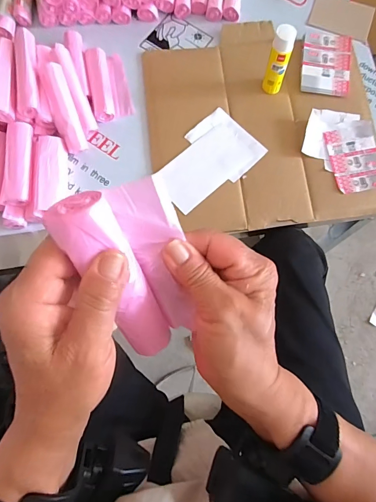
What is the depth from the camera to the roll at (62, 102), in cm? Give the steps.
Edges: (46, 63), (77, 153)
True size parallel to the image plane ≈ 14.1 cm
Apparent size = sqrt((77 - 46)^2 + (153 - 63)^2) = 95 px
Focal length ≈ 340 px
Depth = focal length * true size / apparent size = 340 * 14.1 / 95 = 50.5 cm
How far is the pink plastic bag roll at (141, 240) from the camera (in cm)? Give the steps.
Edges: (89, 191), (189, 328)
True size parallel to the image plane ≈ 10.6 cm
Apparent size = sqrt((189 - 89)^2 + (328 - 191)^2) = 170 px
Depth = focal length * true size / apparent size = 340 * 10.6 / 170 = 21.2 cm
